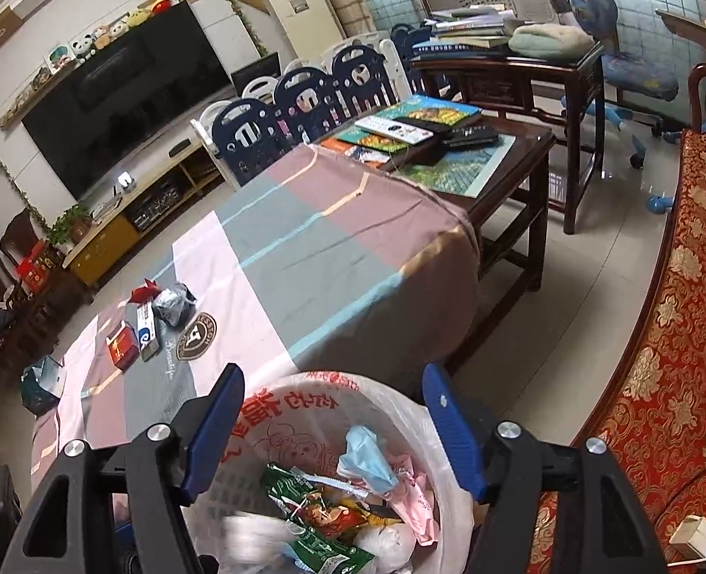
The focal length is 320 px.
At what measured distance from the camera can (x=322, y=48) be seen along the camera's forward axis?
7.027 feet

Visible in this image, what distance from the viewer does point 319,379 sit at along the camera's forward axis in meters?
0.300

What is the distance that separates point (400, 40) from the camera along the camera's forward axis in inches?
61.95

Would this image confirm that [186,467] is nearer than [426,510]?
Yes

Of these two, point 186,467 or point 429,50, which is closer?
point 186,467

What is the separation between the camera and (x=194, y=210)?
214.7 cm

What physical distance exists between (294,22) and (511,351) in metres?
2.730

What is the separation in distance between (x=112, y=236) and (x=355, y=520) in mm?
2493

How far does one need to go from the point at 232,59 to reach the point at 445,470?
3.065 m

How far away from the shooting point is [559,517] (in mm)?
57

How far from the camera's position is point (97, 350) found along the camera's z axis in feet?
1.690

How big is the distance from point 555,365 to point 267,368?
0.652m

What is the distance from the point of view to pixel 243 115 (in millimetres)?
1397

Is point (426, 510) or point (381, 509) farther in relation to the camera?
point (381, 509)

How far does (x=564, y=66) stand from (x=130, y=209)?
2610 mm

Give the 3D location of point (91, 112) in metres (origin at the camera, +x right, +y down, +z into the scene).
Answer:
(-2.048, -1.384, 1.627)

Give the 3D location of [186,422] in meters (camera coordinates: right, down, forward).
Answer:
(-0.048, 0.039, 0.079)

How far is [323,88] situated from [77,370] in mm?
1703

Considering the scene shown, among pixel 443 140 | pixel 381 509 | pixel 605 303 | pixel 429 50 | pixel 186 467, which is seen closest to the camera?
pixel 186 467

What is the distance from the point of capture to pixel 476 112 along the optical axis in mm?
551

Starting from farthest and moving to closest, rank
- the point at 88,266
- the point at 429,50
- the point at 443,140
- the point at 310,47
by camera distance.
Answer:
the point at 310,47, the point at 88,266, the point at 429,50, the point at 443,140

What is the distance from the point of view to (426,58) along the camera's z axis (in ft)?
2.570

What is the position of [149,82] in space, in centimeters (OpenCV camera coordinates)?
(-161.7, -165.5, 181.1)
